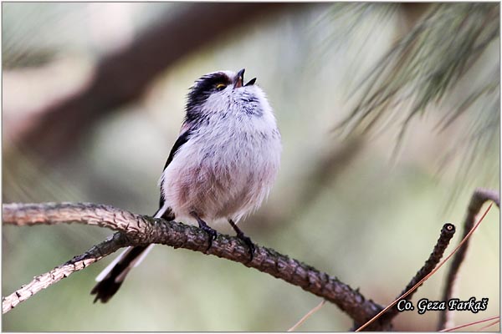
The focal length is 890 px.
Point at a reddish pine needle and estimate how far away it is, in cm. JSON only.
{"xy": [429, 275], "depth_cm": 36.2}
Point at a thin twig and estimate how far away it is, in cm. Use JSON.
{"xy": [463, 250], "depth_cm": 38.3}
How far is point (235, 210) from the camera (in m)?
0.442
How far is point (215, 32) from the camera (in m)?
0.443
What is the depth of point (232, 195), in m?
0.428
